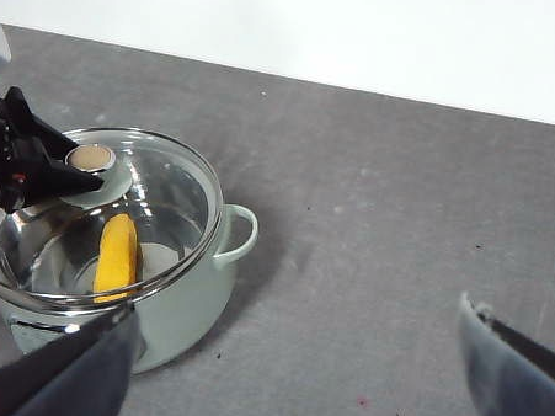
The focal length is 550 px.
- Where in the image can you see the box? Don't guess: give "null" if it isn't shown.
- null
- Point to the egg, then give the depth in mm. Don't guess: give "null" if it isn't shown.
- null
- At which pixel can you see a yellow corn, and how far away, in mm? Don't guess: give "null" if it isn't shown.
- [118, 256], 578 millimeters
